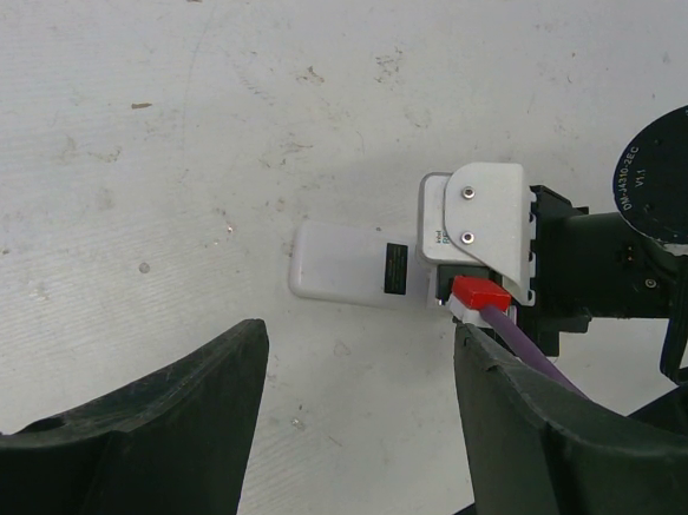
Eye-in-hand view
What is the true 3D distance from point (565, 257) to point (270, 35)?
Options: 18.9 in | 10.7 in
10.7 in
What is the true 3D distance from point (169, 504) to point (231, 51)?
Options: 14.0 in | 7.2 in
14.0 in
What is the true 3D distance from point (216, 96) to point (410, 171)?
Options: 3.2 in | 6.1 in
6.1 in
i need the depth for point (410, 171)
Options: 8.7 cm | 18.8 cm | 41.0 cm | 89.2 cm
41.0 cm
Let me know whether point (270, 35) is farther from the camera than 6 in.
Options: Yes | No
Yes
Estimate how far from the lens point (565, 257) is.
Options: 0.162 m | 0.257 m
0.257 m
